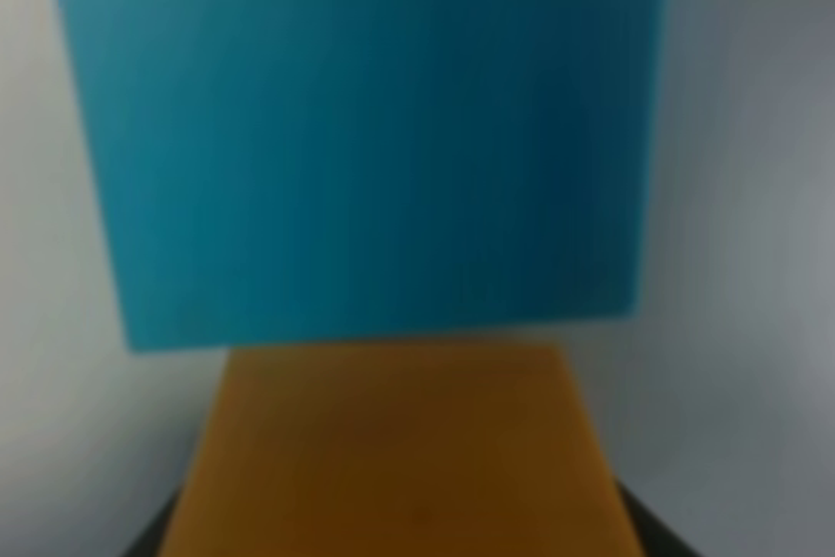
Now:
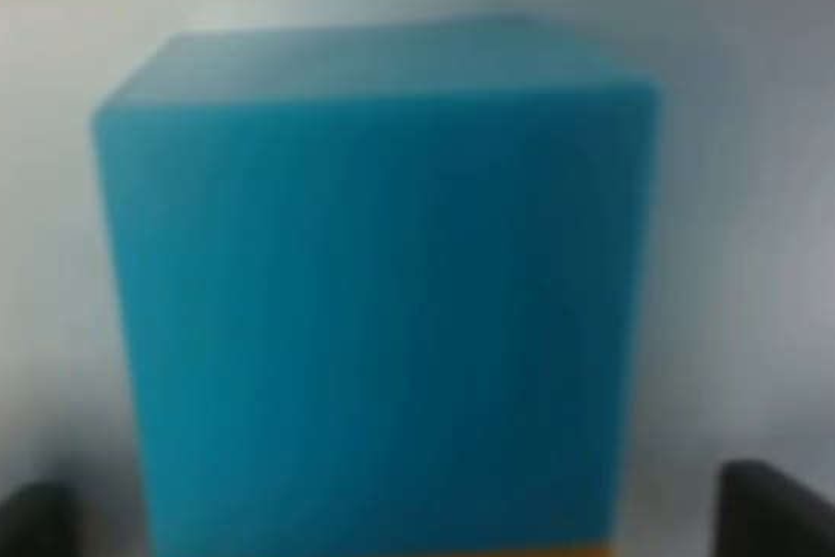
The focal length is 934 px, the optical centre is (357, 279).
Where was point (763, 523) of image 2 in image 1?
on the gripper
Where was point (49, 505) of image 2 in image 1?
on the gripper
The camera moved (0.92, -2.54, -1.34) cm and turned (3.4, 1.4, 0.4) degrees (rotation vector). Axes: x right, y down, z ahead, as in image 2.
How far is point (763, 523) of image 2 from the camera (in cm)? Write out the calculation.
Match in image 1: it moves with the camera, so can't triangulate
Depth: about 10.3 cm
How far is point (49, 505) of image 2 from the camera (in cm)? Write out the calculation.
Match in image 1: it moves with the camera, so can't triangulate
Depth: about 10.9 cm
